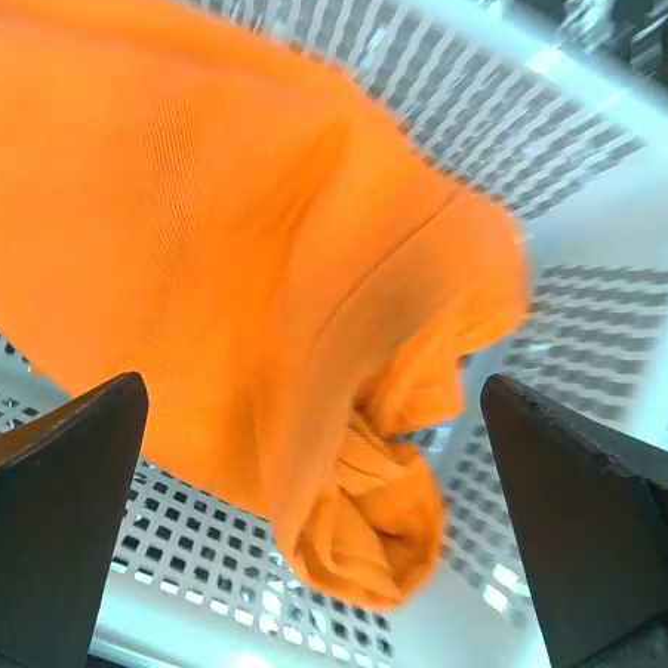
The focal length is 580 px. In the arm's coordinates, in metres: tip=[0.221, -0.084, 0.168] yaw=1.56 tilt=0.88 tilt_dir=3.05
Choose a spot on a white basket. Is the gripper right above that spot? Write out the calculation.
White basket: pixel (636, 209)
Where the gripper would land: (308, 379)
Offset right in the image ~ 0.143 m
Offset up in the image ~ 0.070 m
Image right, in the arm's axes = (cos(yaw), sin(yaw)) = (cos(1.56), sin(1.56)) = (0.011, 1.000)
Image up, in the arm's axes = (-sin(yaw), cos(yaw)) = (-1.000, 0.011)
Move = offset right * image right + offset up * image up = 0.143 * (0.011, 1.000) + 0.070 * (-1.000, 0.011) = (-0.068, 0.144) m
New position = tip + move = (0.221, -0.084) + (-0.068, 0.144) = (0.153, 0.060) m
Length of the move = sqrt((-0.068)**2 + 0.144**2) = 0.159 m
Lined up (within 0.02 m)? 0.159 >= 0.02, so no
